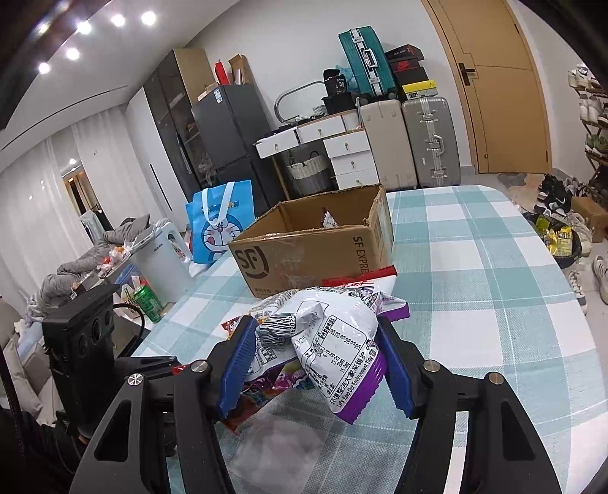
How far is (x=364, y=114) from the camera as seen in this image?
1.487 meters

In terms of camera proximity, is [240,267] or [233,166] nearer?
[240,267]

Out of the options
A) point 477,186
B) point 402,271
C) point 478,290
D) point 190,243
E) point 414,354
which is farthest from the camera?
point 190,243

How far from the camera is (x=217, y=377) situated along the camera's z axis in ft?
0.232

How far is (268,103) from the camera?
214.4 centimetres

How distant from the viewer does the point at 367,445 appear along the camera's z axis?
0.145 meters

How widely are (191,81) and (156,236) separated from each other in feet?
8.318

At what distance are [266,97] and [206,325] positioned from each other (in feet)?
8.714

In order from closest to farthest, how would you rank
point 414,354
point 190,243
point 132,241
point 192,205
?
1. point 414,354
2. point 192,205
3. point 190,243
4. point 132,241

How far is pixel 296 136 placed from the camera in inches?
70.65

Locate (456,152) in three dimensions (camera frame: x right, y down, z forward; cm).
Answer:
(105.6, -82.3, 135.7)

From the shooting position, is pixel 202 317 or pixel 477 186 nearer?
pixel 202 317

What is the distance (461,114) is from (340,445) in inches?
97.31

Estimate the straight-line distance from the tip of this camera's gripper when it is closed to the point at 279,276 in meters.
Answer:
0.181

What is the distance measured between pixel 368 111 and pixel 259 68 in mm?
1532

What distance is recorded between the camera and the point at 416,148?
148.6 cm

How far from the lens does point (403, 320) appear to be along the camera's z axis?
248mm

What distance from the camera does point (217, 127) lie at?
2.000 m

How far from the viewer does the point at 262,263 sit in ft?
0.984

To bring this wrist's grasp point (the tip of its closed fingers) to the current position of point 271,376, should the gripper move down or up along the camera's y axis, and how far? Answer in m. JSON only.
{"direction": "down", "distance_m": 0.027}

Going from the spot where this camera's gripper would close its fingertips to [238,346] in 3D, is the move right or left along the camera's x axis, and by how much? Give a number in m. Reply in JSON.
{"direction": "left", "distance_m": 0.033}

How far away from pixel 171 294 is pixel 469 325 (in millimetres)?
810

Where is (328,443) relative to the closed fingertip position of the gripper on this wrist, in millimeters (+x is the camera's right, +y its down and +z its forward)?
(11, 119, 27)

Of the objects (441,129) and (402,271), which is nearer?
(402,271)

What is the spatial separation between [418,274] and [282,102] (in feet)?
8.215

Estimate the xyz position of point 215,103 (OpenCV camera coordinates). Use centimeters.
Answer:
(-100.9, -162.4, 180.4)

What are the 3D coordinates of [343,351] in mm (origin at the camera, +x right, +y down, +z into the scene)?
(13, 39, 96)
